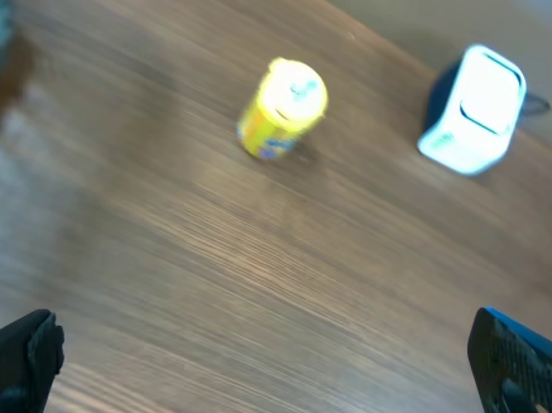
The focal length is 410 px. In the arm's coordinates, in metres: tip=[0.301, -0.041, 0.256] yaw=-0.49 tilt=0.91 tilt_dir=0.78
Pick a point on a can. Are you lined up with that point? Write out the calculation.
Can: at (286, 109)
Spot straight below the gripper: (146, 347)
Gap right in the picture ≈ 0.081 m
Gap up in the picture ≈ 0.185 m
Picture right, in the arm's axes = (cos(yaw), sin(yaw)) = (cos(-0.49), sin(-0.49)) = (0.882, -0.471)
Picture up, in the arm's axes = (-sin(yaw), cos(yaw)) = (0.471, 0.882)
Move = gap right × picture right + gap up × picture up = 0.081 × (0.882, -0.471) + 0.185 × (0.471, 0.882) = (0.159, 0.125) m
Goal = tip + move = (0.301, -0.041) + (0.159, 0.125) = (0.460, 0.084) m
Distance to move = √(0.159² + 0.125²) = 0.202 m
Lined up (within 0.02 m)? 0.202 ≥ 0.02, so no
